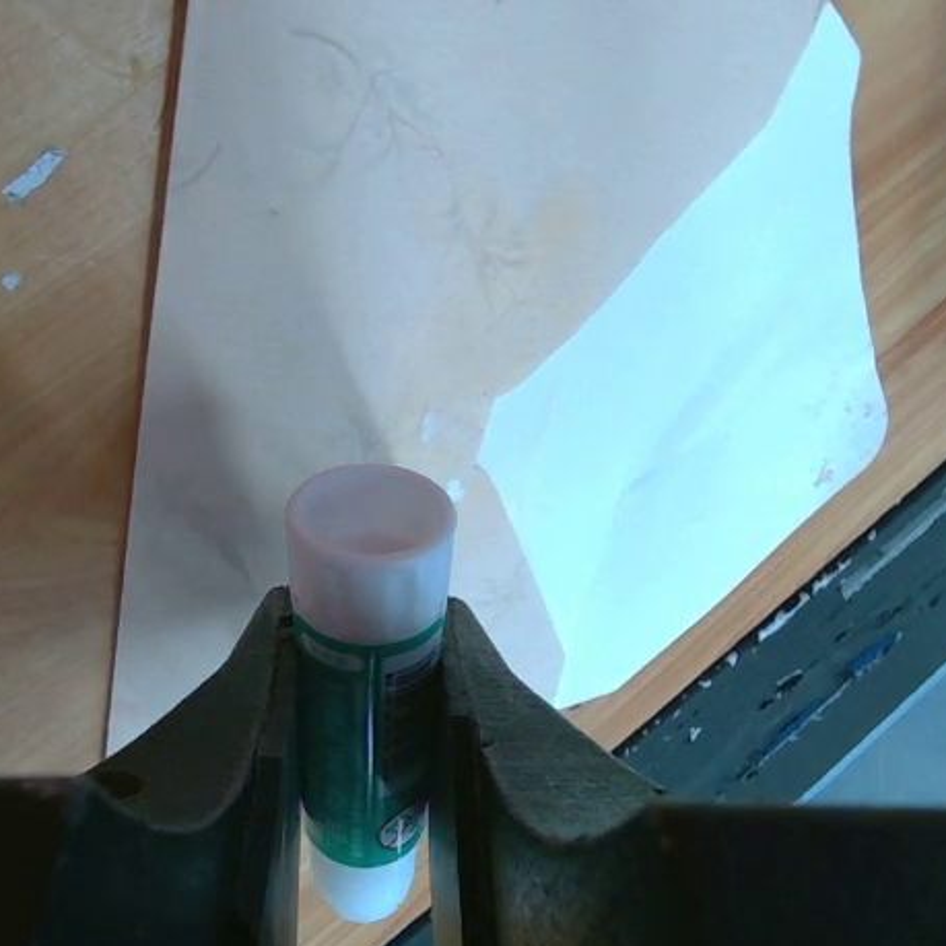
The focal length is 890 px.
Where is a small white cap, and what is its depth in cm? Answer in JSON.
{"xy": [361, 891], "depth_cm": 13.4}
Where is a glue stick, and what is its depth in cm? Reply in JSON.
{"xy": [367, 514], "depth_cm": 10.3}
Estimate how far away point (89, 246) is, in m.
0.115
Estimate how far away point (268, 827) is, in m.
0.088
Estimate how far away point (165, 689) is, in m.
0.158
